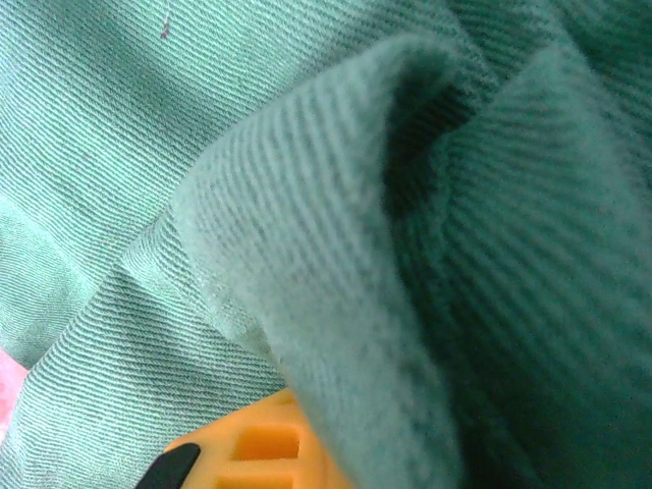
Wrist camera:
Along the camera's viewing axis, pixel (345,232) is 0.055 metres out.
From the lens, pixel (240,376) is about 0.099 metres away.
The camera sees pixel (264,369) at a depth of 0.098 metres.
Going straight from pixel (345,232) to pixel (264,369) covers 0.056 metres.
The distance between the lens and pixel (188,158) is 0.098 metres.
Between pixel (104,410) and pixel (122,397), the distance is 0.006 metres.
Pixel (122,397) has a depth from the camera of 0.099 metres.
Relative to the camera, pixel (104,410) sits at a depth of 0.100 metres.
